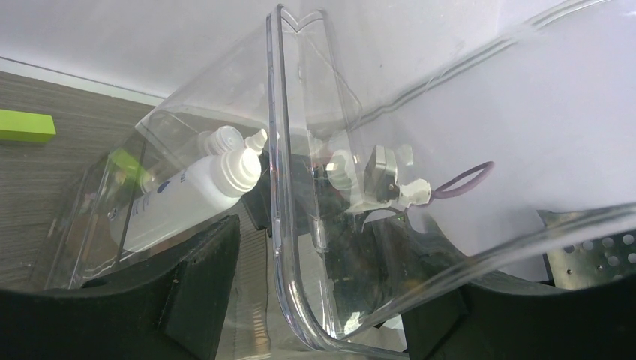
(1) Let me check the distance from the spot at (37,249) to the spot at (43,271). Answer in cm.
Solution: 2.7
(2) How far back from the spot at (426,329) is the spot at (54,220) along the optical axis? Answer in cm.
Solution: 25.3
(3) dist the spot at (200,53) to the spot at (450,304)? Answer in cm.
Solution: 53.2
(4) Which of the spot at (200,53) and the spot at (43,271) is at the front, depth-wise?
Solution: spot at (43,271)
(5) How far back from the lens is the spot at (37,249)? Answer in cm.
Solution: 32.6
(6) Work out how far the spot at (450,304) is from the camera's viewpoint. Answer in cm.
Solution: 7.8
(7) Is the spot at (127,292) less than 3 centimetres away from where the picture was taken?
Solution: No.
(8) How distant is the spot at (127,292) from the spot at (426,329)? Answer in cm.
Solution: 8.0
